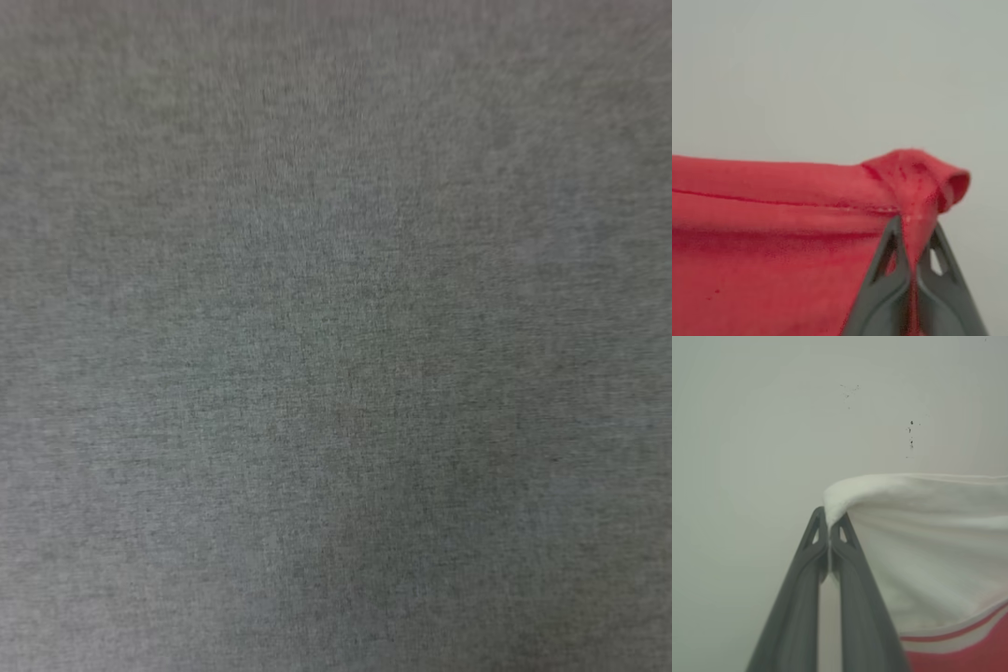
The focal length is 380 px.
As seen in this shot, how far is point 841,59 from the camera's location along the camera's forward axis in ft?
0.980

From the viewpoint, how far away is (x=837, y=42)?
0.298 m

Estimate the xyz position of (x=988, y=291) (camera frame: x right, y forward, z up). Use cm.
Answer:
(12.8, 29.9, -10.7)

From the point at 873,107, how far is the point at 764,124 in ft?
0.294

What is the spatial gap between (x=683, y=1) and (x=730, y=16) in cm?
3.7

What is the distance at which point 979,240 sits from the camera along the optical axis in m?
0.293

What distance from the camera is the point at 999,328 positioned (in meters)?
0.303

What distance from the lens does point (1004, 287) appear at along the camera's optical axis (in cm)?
29.4

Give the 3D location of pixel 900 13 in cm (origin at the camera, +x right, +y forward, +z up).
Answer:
(4.6, 28.5, 11.5)

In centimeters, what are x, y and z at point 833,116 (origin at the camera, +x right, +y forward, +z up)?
(-0.4, 30.6, 4.1)

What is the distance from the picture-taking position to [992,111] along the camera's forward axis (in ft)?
0.911

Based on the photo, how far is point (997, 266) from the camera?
29.3cm

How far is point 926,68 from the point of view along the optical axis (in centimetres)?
28.5

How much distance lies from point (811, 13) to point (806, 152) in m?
0.105

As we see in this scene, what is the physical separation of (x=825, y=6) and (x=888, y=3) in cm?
4.7

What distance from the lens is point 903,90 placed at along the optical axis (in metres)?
0.291
